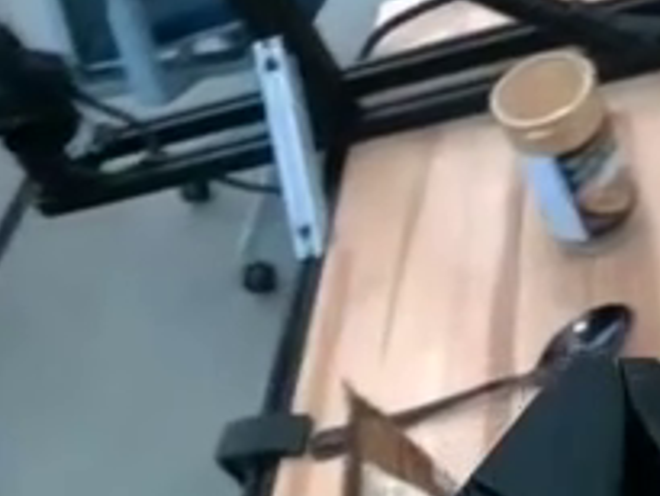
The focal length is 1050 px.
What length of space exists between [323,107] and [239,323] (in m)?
1.27

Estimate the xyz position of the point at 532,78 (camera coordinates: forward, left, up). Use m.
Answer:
(0.572, -0.114, 0.094)

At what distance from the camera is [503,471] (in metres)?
0.07

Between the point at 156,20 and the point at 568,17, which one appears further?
the point at 156,20

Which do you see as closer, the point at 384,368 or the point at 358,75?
the point at 384,368

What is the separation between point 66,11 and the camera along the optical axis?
1.71 m

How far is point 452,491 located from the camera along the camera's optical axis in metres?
0.50

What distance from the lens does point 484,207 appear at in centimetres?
68.5

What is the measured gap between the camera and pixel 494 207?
680 mm

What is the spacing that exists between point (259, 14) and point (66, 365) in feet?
5.14

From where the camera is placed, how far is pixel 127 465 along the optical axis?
1.90 metres

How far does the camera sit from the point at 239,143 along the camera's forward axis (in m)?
0.83

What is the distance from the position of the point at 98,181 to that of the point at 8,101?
10.1cm

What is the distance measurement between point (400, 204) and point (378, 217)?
0.02 metres

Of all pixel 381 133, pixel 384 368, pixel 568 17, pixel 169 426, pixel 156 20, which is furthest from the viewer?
pixel 169 426

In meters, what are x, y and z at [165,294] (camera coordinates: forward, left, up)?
(2.173, 0.314, -0.092)

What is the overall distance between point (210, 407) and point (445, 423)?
1352 millimetres

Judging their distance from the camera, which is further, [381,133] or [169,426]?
[169,426]

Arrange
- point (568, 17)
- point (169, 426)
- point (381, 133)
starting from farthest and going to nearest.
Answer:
point (169, 426), point (381, 133), point (568, 17)

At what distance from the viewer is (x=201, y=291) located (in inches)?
83.80

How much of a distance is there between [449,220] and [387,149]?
104mm

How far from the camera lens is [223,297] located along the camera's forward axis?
2.08 metres

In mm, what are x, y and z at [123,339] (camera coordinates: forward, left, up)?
(2130, 385, -176)
